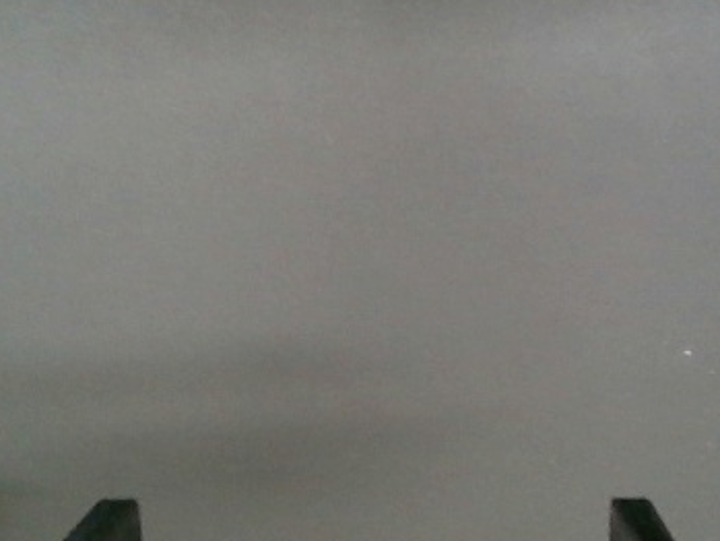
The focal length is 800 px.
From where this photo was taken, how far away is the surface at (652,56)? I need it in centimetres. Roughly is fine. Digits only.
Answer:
52
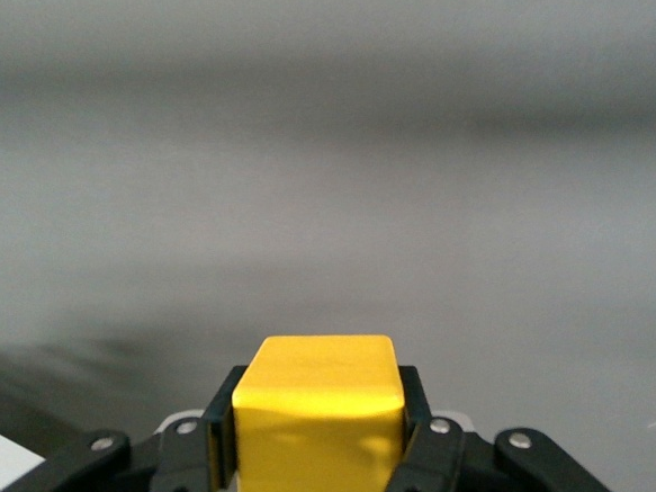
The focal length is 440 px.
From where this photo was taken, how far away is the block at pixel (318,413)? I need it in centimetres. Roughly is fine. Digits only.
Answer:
12
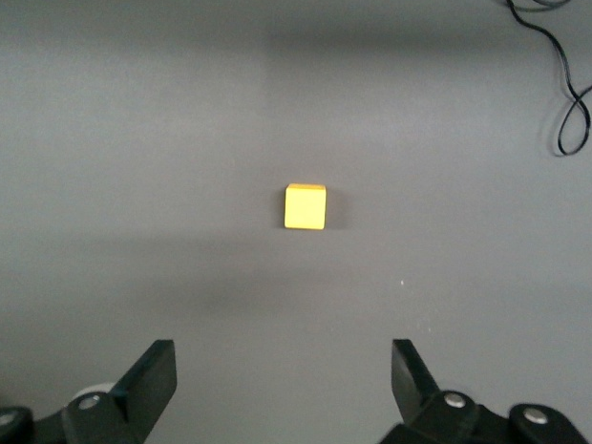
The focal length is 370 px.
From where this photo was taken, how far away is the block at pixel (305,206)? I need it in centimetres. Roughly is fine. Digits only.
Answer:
46
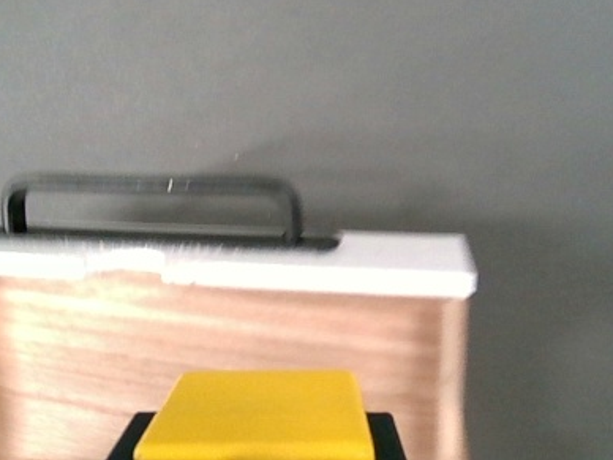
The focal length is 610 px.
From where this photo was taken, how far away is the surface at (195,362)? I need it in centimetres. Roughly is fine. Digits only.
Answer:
38
